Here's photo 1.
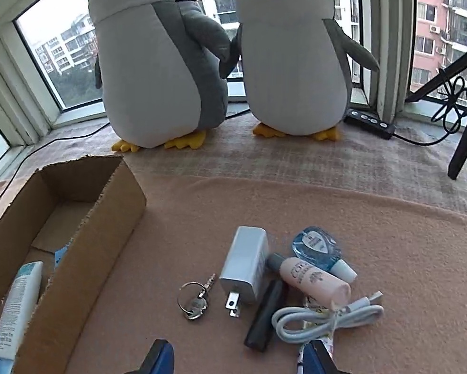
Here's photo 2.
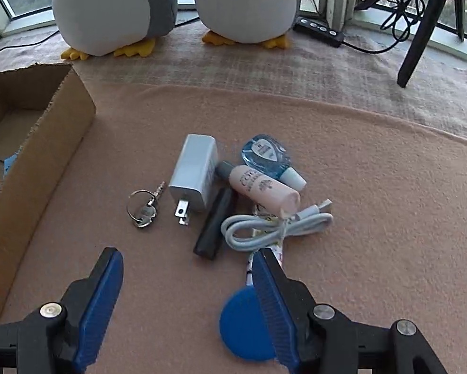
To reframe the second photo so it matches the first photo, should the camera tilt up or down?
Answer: up
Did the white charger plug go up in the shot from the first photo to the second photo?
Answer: yes
